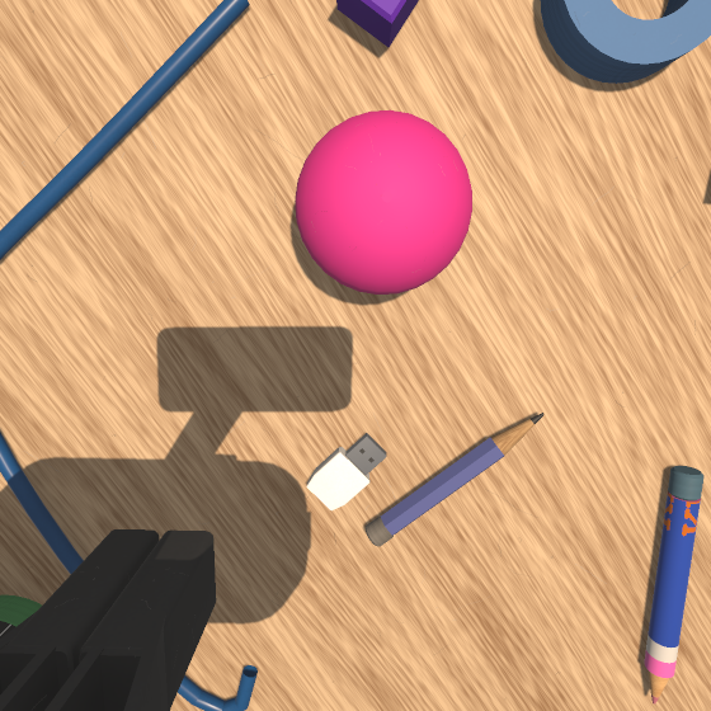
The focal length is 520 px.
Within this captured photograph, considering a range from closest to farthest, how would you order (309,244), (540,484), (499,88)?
(309,244), (499,88), (540,484)

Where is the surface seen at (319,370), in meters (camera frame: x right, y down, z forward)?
(-0.015, 0.006, 0.207)

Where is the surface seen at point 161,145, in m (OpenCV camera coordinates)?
(-0.072, -0.078, 0.192)

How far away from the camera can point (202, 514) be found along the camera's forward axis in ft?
0.721

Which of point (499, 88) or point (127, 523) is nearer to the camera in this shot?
point (499, 88)

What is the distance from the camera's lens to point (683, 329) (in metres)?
0.202

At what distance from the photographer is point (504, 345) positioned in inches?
8.04

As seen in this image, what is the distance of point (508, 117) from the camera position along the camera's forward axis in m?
0.188

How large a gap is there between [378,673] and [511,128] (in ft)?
0.774

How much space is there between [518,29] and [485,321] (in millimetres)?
104

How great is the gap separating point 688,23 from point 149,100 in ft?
0.596

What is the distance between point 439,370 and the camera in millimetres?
207

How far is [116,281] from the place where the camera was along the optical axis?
0.202m

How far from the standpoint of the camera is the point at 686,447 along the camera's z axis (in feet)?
0.693

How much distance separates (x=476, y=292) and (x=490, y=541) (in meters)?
0.106

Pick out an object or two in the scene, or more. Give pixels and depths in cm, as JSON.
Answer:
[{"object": "pencil", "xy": [446, 483], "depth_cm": 20.5}, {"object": "plug", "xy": [345, 472], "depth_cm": 20.7}, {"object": "marker", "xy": [672, 575], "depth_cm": 21.1}, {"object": "ball", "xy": [384, 202], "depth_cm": 14.0}]

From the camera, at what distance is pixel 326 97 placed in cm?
18.8

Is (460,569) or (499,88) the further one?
(460,569)
